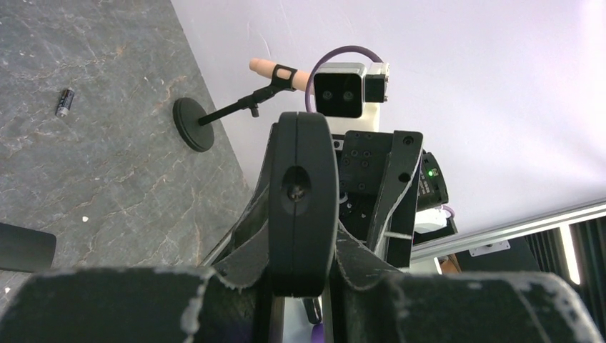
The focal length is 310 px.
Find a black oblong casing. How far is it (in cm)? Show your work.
Pixel: (301, 219)
Edges: (303, 112), (303, 296)
Apparent size = 296 - 112 = 184 px
Physical size: about 4.4 cm
Distance from the camera = focal length * physical size / apparent size = 310 * 4.4 / 184 = 7.4 cm
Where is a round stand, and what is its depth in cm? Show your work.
Pixel: (188, 111)
Edges: (180, 98), (206, 150)
Apparent size = sqrt((206 - 180)^2 + (150 - 98)^2) = 58 px
Physical size: about 11.3 cm
Distance from the camera = focal length * physical size / apparent size = 310 * 11.3 / 58 = 60.4 cm
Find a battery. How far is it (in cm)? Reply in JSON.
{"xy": [63, 106], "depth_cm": 35.7}
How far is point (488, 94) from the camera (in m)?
0.746
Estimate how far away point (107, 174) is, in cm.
39.4
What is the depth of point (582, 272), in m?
2.865
